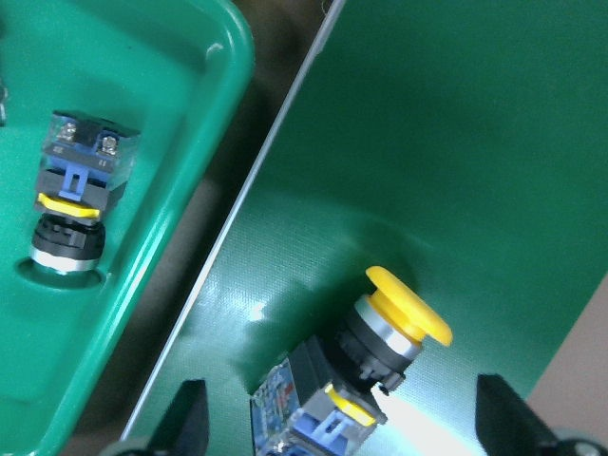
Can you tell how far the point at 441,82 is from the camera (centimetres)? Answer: The camera is separated from the point at 441,82 by 16.1 centimetres.
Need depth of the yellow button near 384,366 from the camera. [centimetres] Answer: The range from the camera to the yellow button near 384,366 is 15.8 centimetres.
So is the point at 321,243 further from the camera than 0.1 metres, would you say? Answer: Yes.
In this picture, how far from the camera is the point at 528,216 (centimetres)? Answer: The distance between the lens and the point at 528,216 is 17.7 centimetres.
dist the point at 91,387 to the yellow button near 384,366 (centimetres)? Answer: A straight line from the point at 91,387 to the yellow button near 384,366 would be 15.0 centimetres long.
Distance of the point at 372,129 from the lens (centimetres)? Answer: From the viewpoint of this photo, the point at 372,129 is 16.2 centimetres away.
